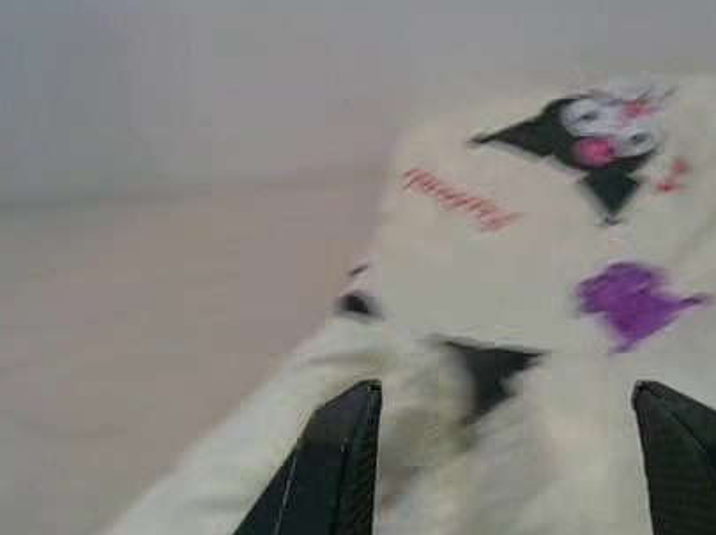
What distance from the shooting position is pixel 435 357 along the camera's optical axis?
0.372 meters

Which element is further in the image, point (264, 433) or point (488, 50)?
point (488, 50)

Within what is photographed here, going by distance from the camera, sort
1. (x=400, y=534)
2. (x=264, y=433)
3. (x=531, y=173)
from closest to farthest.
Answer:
(x=264, y=433) < (x=400, y=534) < (x=531, y=173)

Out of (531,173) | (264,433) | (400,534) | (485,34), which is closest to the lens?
(264,433)

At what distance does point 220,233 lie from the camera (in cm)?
94.0

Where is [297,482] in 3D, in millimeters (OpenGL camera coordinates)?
(-7, -24, -80)

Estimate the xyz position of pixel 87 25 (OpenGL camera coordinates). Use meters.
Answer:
(-0.344, 0.310, -0.985)

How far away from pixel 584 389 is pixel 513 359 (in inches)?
1.77

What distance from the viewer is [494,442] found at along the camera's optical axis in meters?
0.359

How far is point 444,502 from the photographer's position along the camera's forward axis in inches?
14.67

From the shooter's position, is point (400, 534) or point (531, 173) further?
point (531, 173)

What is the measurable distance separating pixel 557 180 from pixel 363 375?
18.11 inches

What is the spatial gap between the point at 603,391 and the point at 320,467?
1.149ft

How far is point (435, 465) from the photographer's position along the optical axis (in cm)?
38.0

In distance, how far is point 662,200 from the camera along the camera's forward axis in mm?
686

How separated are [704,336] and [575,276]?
13.2 centimetres

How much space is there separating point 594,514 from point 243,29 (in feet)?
2.537

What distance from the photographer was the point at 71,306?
34.66 inches

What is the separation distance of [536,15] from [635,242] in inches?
14.04

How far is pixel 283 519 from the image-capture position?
76 mm

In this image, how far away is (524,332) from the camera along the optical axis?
57.6 cm

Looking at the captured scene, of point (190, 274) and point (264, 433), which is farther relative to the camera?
point (190, 274)

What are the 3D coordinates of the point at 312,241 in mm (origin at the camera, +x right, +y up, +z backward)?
(-53, 31, -872)
